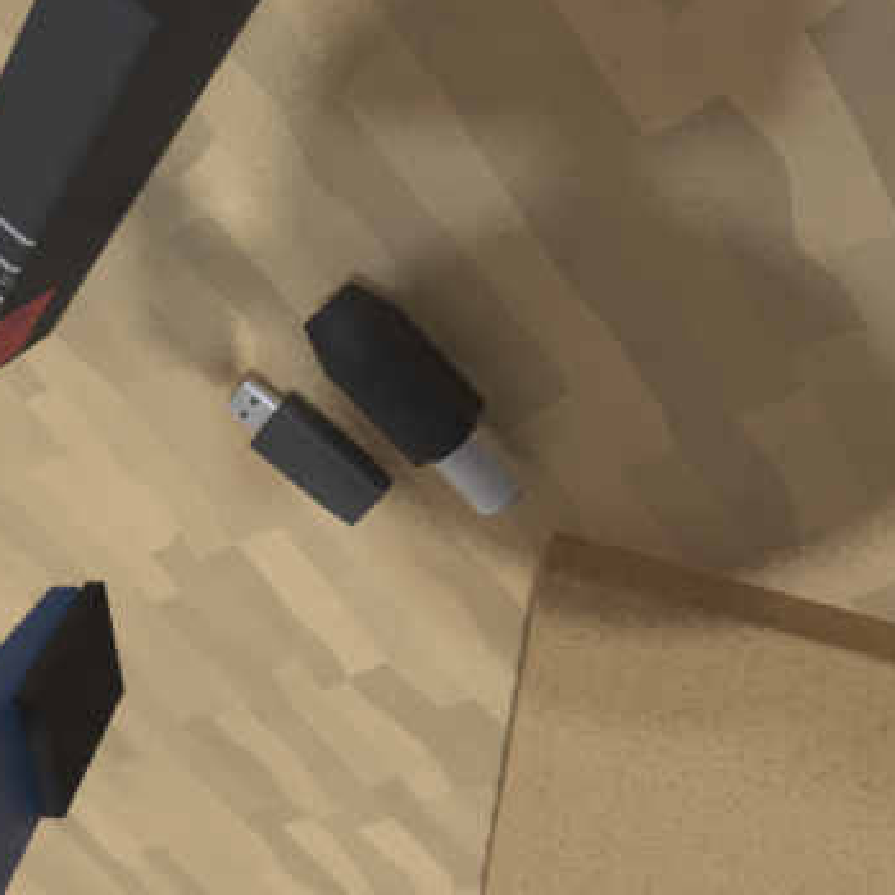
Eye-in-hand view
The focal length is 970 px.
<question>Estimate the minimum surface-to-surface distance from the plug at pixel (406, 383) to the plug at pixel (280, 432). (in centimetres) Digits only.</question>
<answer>1.2</answer>
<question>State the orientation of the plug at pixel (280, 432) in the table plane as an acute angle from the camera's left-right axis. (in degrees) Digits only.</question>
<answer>37</answer>
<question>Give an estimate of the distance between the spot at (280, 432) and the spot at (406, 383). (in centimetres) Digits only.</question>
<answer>3.2</answer>
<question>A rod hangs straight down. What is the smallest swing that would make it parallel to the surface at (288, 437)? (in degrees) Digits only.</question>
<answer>88</answer>
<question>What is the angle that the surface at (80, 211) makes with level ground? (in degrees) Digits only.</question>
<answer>90</answer>
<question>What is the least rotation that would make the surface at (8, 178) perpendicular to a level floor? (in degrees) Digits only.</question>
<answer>90</answer>
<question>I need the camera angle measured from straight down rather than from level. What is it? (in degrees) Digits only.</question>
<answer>38</answer>
